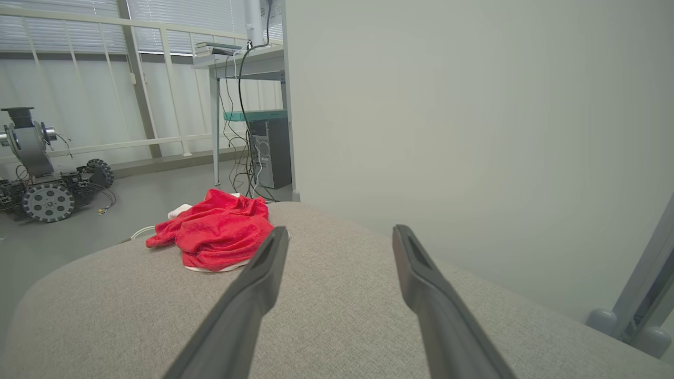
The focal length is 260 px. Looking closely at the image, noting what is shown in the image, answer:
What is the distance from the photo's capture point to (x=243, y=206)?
474 mm

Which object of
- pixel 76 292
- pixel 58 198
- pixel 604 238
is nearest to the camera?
pixel 76 292

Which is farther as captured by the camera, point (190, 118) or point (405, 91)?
point (190, 118)

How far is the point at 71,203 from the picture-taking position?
55.90 inches

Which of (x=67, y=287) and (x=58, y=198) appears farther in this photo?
(x=58, y=198)

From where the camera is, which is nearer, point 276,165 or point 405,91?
point 405,91

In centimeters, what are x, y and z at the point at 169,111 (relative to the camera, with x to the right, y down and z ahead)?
(-133.2, -79.1, 204.5)

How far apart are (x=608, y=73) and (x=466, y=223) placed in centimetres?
33.4

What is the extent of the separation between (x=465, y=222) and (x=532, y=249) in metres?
0.131

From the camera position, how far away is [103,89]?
5.810ft

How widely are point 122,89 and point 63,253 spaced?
1.375m

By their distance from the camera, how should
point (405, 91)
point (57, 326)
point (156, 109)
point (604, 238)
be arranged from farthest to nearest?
point (156, 109)
point (405, 91)
point (604, 238)
point (57, 326)

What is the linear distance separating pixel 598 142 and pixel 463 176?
0.218 meters

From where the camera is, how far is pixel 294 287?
11.52 inches

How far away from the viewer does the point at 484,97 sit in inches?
19.27

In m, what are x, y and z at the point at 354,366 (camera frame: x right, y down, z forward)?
(0.014, 0.123, 0.203)

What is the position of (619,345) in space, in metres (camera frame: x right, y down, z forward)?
(0.264, 0.126, 0.226)

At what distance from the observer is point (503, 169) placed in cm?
49.7

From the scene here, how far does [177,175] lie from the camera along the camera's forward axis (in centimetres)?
205.7

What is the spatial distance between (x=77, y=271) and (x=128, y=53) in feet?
7.080

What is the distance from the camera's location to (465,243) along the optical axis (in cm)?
58.3

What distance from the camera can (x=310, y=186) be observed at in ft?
3.083

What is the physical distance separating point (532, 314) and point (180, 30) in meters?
2.581
